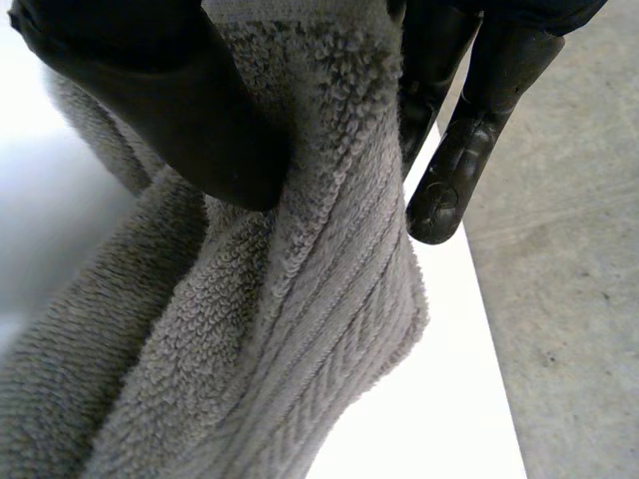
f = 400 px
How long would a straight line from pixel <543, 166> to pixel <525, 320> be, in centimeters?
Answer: About 24.8 cm
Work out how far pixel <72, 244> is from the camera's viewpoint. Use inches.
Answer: About 10.9 in
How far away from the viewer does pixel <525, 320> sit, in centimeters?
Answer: About 60.9 cm
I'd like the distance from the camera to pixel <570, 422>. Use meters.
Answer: About 0.555 m
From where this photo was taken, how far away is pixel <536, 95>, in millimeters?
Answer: About 647 mm
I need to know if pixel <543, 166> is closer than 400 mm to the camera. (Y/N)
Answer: N
